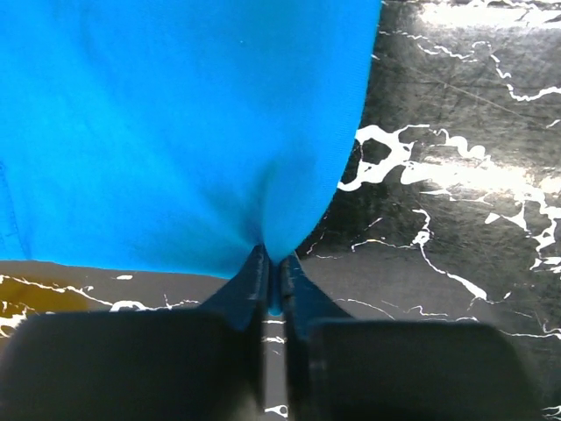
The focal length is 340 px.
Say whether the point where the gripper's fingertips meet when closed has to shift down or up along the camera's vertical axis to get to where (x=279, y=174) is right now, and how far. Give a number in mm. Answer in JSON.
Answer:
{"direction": "up", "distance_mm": 33}

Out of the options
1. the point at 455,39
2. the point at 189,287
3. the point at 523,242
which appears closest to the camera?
the point at 455,39

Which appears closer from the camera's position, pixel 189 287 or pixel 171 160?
pixel 171 160

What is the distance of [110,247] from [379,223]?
0.387 ft

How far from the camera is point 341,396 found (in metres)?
0.045

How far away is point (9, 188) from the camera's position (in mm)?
151

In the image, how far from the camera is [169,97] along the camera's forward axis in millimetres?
121

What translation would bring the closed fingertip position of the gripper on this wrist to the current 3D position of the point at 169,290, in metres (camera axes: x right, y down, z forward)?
(-0.057, 0.021, 0.031)

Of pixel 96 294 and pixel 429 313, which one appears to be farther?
pixel 96 294

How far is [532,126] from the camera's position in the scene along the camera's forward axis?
110 millimetres

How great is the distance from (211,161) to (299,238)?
4.4 cm

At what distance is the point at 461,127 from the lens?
0.377ft

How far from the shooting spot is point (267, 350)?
0.601ft

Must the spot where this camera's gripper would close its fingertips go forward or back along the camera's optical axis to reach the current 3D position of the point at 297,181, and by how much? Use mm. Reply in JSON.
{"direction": "back", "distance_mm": 27}

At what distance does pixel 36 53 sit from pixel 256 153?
9.0cm

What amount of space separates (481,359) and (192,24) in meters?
0.119

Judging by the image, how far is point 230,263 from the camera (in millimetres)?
148

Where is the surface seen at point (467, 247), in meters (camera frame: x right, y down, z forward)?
(0.073, 0.013, 0.133)

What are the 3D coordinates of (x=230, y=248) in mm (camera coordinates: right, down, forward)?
(-21, 15, 143)

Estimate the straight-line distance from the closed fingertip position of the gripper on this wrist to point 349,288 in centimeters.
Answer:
3.6

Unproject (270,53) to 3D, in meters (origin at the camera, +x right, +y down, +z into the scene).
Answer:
(-0.004, -0.051, 0.108)

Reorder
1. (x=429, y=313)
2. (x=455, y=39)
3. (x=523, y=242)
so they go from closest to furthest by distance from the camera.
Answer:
(x=455, y=39)
(x=523, y=242)
(x=429, y=313)

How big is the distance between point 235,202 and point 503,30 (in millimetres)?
103

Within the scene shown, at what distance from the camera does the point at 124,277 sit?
18.4 cm

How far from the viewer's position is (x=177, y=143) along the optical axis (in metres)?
0.127

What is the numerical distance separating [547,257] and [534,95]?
6.2cm
